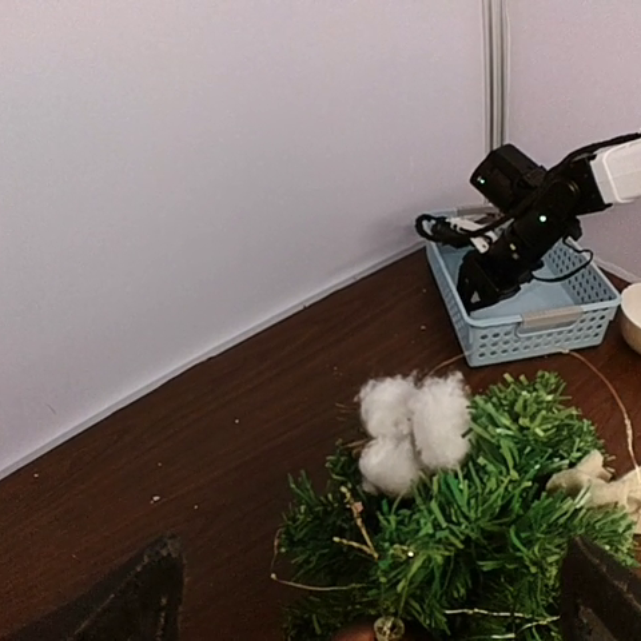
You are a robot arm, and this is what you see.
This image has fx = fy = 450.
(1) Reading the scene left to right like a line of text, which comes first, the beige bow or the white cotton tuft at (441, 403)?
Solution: the white cotton tuft
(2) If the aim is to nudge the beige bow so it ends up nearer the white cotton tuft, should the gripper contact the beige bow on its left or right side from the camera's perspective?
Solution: right
